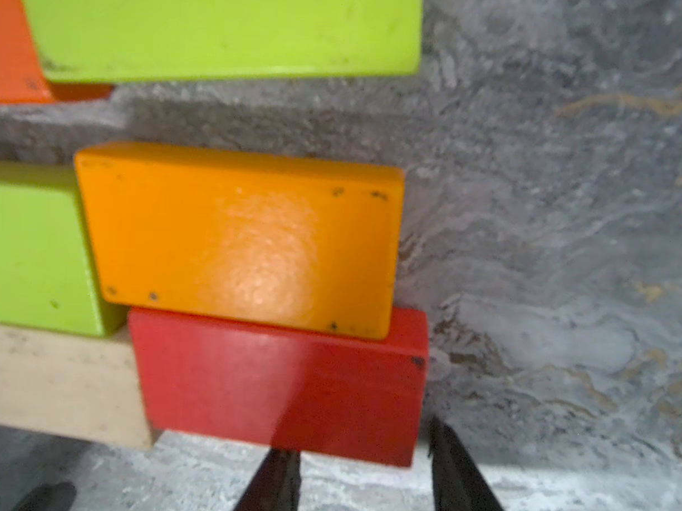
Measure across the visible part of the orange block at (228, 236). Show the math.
Real span ≈ 5.6 cm
Edges: (87, 221), (396, 254)
Apparent span = √((396 - 87)² + (254 - 221)²) = 311 px
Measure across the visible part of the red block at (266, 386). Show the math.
Real span ≈ 5.9 cm
Edges: (141, 386), (423, 387)
Apparent span = √((423 - 141)² + (387 - 386)²) = 282 px
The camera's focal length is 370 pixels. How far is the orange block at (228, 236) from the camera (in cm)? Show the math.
Depth = focal length × real span / apparent span = 370 × 5.6 / 311 = 6.7 cm
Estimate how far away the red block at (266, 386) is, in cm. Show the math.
Depth = focal length × real span / apparent span = 370 × 5.9 / 282 = 7.7 cm
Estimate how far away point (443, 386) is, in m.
0.090
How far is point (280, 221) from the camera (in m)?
0.064
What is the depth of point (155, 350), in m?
0.075
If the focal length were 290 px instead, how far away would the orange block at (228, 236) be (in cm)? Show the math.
Depth = focal length × real span / apparent span = 290 × 5.6 / 311 = 5.2 cm
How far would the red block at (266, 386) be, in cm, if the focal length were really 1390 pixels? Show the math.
Depth = focal length × real span / apparent span = 1390 × 5.9 / 282 = 29.1 cm
